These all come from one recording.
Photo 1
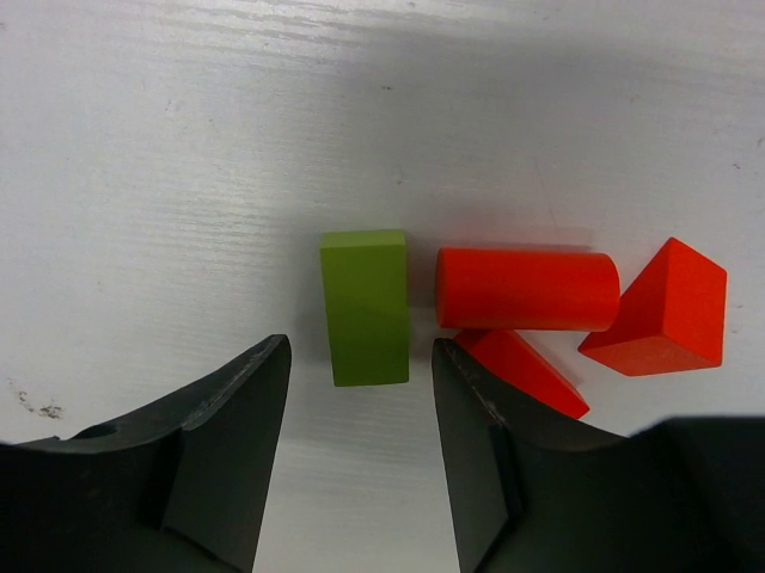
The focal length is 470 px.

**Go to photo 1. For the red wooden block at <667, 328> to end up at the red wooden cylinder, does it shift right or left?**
left

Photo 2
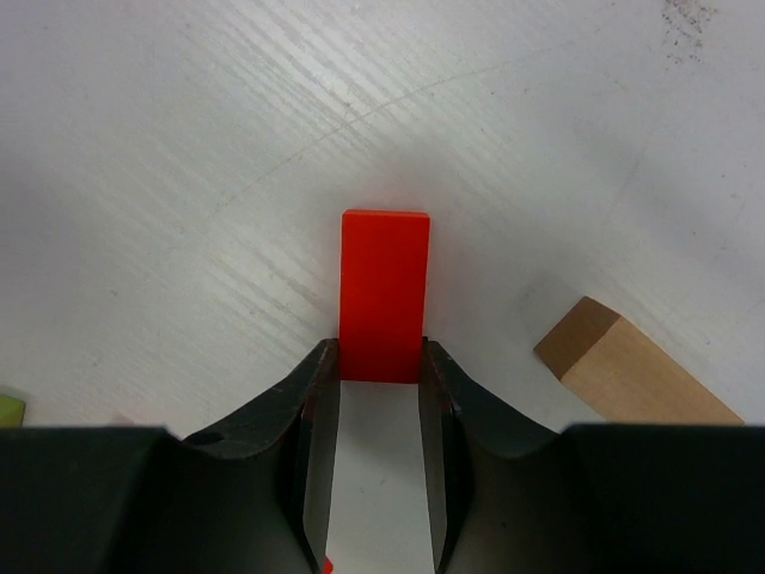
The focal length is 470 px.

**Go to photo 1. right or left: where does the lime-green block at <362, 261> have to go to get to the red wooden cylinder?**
right

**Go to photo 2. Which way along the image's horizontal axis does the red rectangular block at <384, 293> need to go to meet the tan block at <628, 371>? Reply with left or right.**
right

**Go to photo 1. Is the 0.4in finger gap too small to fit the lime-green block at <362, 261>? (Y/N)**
Y

